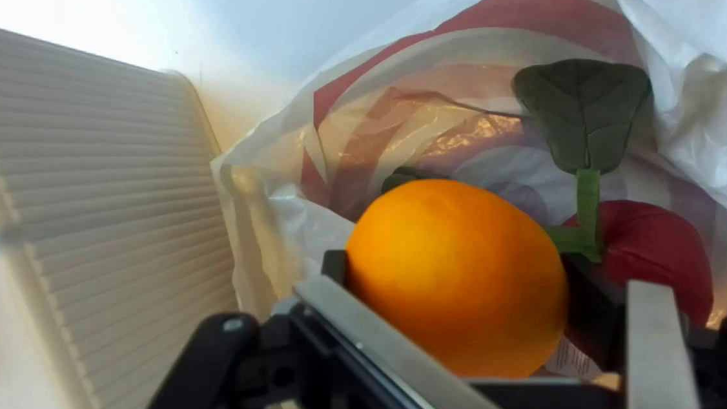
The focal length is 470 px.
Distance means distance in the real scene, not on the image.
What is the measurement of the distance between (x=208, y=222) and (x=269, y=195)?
0.063 m

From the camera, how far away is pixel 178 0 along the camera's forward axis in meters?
0.309

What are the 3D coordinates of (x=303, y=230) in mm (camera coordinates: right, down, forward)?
(-29, 13, 224)

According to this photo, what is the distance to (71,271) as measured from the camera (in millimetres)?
173

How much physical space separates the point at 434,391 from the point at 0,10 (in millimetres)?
400

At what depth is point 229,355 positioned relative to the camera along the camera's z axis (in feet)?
0.316

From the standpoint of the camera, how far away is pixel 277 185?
0.237 m

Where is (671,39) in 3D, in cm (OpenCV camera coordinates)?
(12.7, -6.8, 19.5)

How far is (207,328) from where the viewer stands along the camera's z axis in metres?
0.106

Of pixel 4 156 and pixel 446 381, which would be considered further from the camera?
pixel 4 156

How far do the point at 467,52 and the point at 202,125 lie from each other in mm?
173

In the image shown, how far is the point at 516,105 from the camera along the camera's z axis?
0.267 metres

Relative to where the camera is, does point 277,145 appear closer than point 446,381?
No

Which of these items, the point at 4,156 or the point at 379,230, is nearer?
the point at 379,230

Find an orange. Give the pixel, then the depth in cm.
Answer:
[454,278], 13.1 cm

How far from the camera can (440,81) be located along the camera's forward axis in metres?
0.278

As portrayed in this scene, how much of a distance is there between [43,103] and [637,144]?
282 mm

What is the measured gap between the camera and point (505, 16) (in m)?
0.267
